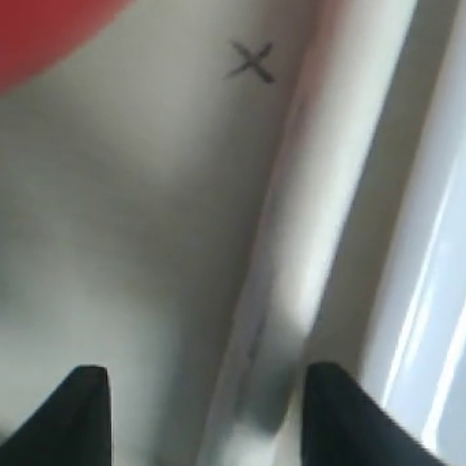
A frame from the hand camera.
dark pencilled cross position in the image	(250,61)
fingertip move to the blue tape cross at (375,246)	Blue tape cross not found.
